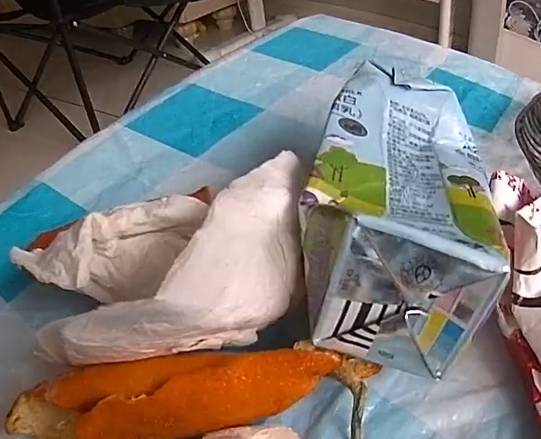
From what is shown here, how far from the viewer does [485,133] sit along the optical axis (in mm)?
246

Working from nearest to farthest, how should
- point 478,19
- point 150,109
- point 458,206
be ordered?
point 458,206 → point 150,109 → point 478,19

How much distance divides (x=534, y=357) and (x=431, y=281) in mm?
49

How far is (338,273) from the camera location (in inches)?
4.66

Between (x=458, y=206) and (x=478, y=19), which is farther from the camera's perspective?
(x=478, y=19)

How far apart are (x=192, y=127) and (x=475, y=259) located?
0.181 metres

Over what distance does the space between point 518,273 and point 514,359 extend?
0.027 meters

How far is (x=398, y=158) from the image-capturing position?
161 mm

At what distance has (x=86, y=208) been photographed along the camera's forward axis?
0.212m

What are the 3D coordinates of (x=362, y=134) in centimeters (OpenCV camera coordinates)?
(3.2, -3.0, 16.7)

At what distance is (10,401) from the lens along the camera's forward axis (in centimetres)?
13.8

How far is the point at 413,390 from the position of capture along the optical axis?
0.467ft

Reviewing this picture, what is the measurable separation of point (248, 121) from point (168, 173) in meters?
0.056

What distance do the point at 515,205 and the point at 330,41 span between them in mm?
216

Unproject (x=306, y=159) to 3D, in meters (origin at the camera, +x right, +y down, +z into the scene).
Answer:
(0.017, -0.028, 0.230)

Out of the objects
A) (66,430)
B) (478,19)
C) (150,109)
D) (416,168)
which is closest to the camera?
(66,430)

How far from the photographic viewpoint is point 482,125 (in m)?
0.252

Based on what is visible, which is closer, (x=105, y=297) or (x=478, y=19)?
(x=105, y=297)

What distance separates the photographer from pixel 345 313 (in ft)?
0.410

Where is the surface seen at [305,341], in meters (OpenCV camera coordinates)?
(0.010, 0.033, 0.133)

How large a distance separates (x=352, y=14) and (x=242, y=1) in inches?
13.23

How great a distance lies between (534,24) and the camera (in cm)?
92.8

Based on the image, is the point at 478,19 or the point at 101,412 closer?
the point at 101,412
